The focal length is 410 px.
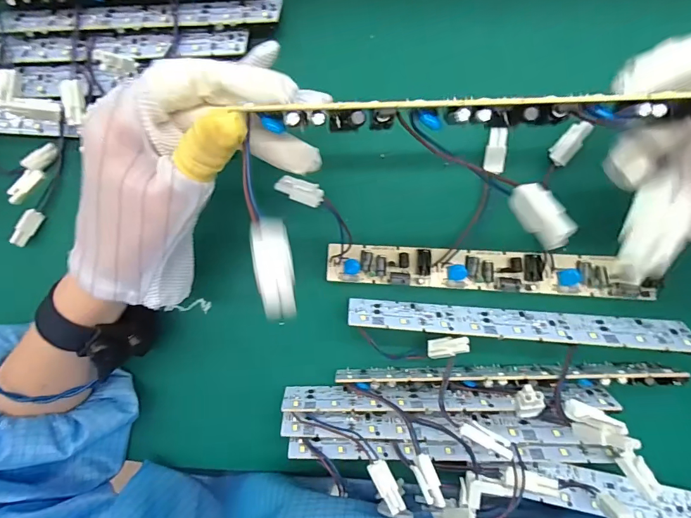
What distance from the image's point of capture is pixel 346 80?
0.272 m

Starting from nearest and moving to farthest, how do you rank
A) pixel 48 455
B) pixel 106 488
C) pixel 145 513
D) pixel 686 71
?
pixel 686 71 → pixel 48 455 → pixel 145 513 → pixel 106 488

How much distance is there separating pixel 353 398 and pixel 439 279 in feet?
0.302

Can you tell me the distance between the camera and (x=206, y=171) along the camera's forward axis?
16.4 cm

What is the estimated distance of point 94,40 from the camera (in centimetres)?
24.7

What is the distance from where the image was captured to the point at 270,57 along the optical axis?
0.191 m

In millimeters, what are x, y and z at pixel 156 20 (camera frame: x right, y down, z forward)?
(-117, -148, 239)

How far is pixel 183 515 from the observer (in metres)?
0.250

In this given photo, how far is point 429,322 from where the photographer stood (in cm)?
24.9

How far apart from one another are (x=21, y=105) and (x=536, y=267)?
1.039 feet

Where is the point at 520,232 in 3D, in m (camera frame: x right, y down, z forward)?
(0.105, -0.016, 0.260)

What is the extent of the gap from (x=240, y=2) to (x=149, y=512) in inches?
12.43

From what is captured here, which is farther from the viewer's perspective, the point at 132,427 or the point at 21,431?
the point at 132,427

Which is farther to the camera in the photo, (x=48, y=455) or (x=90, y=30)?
(x=90, y=30)

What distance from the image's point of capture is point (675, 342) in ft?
0.803

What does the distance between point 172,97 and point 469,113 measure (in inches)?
4.62

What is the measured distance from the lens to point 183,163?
0.526 ft

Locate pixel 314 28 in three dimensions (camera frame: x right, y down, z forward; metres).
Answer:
(-0.021, -0.149, 0.261)

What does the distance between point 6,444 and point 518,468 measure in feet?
0.926

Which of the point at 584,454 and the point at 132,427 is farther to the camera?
the point at 132,427

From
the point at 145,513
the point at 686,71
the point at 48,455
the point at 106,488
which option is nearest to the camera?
the point at 686,71

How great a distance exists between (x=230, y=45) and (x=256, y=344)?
0.674ft

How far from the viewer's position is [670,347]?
0.795 feet
